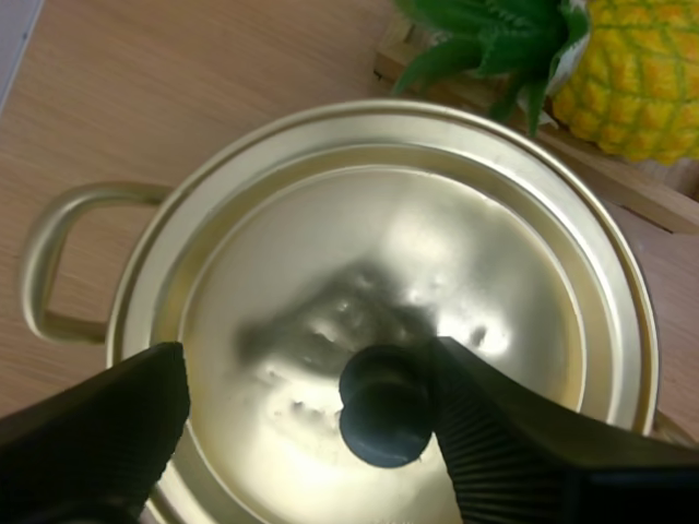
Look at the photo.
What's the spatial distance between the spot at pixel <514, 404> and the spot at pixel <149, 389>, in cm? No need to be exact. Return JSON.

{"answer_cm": 8}

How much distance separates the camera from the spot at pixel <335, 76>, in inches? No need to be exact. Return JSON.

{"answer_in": 8}

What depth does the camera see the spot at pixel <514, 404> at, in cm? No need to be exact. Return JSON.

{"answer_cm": 8}

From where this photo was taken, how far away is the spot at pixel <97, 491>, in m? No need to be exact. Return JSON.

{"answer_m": 0.08}

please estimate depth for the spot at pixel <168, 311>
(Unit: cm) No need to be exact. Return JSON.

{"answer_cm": 13}

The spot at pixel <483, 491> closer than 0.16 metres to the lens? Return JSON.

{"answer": true}

